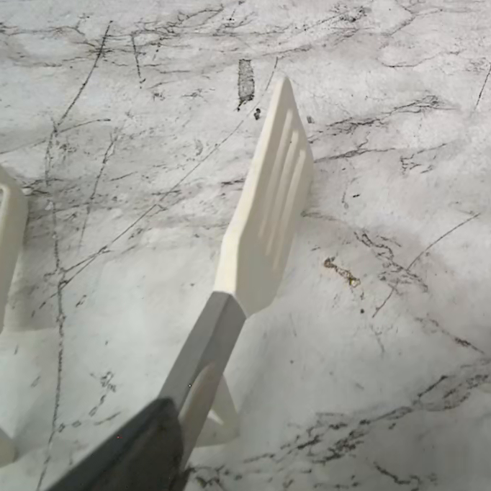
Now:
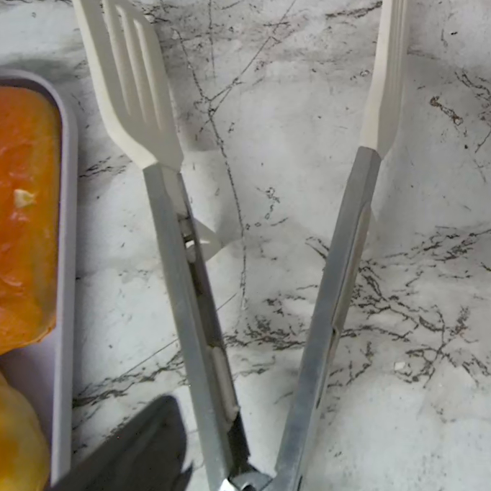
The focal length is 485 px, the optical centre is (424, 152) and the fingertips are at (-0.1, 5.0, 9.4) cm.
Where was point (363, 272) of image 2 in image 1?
[207, 486]
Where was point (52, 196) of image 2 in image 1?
out of view
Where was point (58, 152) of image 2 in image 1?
out of view
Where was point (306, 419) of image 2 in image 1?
out of view
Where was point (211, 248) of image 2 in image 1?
out of view
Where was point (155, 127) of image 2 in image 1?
out of view
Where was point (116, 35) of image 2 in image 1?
out of view
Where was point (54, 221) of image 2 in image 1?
out of view
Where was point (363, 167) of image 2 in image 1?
[212, 315]
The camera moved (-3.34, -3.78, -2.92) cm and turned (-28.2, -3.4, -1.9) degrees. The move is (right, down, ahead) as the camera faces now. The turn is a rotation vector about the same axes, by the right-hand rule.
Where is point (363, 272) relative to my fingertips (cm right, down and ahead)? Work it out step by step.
In image 1: (207, 486)
Lens distortion: small
Corrected for the turn = (207, 486) rotated by (28.2, 3.4, 1.9) degrees = (268, 197)
Parallax in x = 268 - 363 = -95 px
Pixels from centre = 268 - 424 = -156 px
Depth = (focal length × move right - pixels from centre × move ahead) / parallax = (485 × (-3.34) - (-156) × (-2.92)) / (-95) = (-1619.9 - 455.52) / (-95) = -2075.42 / (-95) = 21.8 cm
Right of the camera ≈ -2.8 cm
Down from the camera ≈ 5.1 cm
From the fingertips = (right, down, depth) - fingertips = (-2.8, 5.1, 21.8) - (-0.1, 5.0, 9.4) = (-2.7, 0.1, 12.4) cm
Would closing now pinch that exact spot? no
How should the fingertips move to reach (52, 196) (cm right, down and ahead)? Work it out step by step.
In image 1: out of view, so can't triangulate
Estimated depth ≈ 20.8 cm
Right of the camera = (x - centre x) × depth / focal length = (52 - 424) × 20.8 / 485 = -16.0 cm
Down from the camera = (y - centre y) × depth / focal length = (196 - 152) × 20.8 / 485 = 1.9 cm
From the fingertips = (right, down, depth) - fingertips = (-16.0, 1.9, 20.8) - (-0.1, 5.0, 9.4) = (-15.9, -3.1, 11.4) cm
Would closing now pinch that exact spot? no
